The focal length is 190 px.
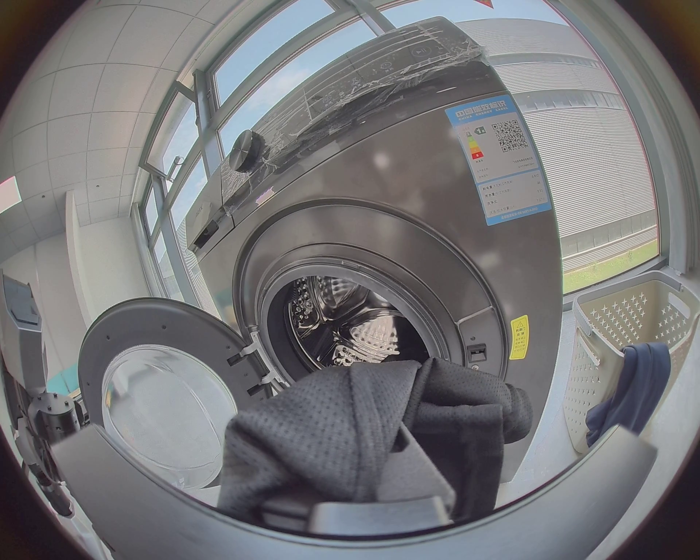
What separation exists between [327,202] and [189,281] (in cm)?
265.5

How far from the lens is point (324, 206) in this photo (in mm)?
201

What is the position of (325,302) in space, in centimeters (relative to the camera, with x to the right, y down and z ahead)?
(-8.7, 7.7, 63.3)

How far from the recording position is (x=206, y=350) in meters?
0.284

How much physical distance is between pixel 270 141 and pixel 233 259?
197mm

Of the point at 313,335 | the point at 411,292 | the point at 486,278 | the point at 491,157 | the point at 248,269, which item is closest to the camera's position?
the point at 491,157

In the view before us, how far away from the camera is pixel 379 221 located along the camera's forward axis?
18.2cm

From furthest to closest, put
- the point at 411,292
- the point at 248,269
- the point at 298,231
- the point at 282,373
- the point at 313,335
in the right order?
the point at 313,335
the point at 282,373
the point at 248,269
the point at 298,231
the point at 411,292

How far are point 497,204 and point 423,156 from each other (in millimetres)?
76

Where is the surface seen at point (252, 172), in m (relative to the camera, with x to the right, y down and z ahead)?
(-0.127, -0.139, 0.209)

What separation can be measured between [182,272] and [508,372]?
2934mm

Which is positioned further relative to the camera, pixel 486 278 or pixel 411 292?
pixel 411 292

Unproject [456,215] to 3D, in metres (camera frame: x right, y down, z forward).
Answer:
(0.092, -0.056, 0.147)

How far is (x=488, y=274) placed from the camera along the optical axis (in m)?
0.151

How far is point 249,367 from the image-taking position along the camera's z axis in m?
0.324

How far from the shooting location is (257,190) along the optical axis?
0.220 metres

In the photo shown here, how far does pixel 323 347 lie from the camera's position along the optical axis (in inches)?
22.14

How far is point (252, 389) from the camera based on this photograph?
0.321 meters

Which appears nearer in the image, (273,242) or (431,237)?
(431,237)

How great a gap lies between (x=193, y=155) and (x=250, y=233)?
6.823 feet

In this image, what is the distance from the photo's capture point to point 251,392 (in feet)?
1.044

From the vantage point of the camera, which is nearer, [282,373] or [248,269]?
[248,269]

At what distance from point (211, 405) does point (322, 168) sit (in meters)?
0.433
